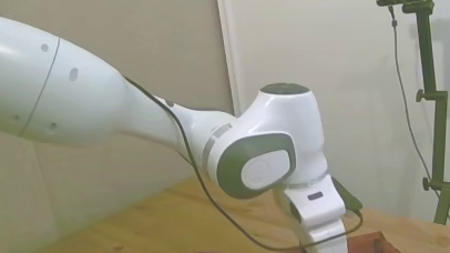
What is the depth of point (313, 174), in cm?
60.4
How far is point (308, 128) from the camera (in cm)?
58.0
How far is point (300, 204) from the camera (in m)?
0.589
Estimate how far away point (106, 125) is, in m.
0.457
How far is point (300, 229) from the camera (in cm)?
65.5
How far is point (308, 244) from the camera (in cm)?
63.5
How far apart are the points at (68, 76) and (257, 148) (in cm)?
22.9
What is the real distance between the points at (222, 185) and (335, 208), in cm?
15.5
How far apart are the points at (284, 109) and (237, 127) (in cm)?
6.4
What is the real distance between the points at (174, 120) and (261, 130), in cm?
13.2
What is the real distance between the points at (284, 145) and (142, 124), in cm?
19.0
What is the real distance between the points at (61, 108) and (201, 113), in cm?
24.2
